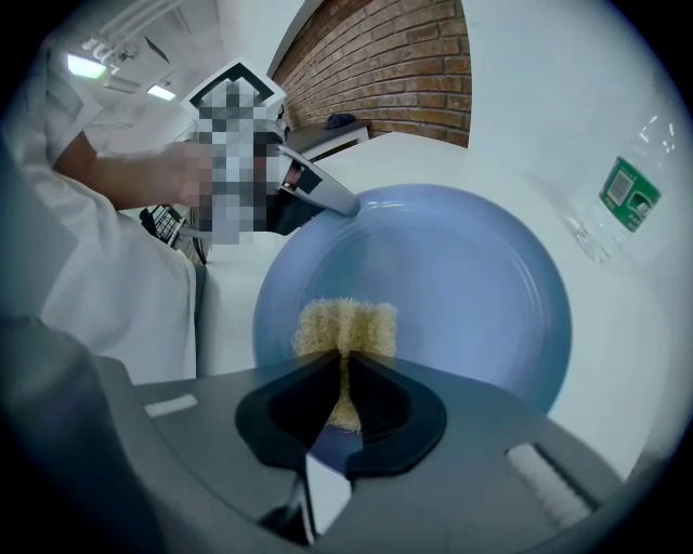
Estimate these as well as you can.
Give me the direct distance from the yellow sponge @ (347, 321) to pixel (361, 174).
0.28m.
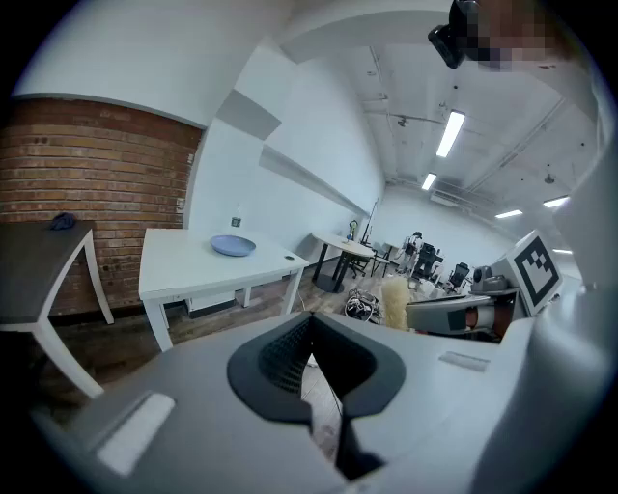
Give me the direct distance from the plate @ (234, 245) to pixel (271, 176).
0.90m.
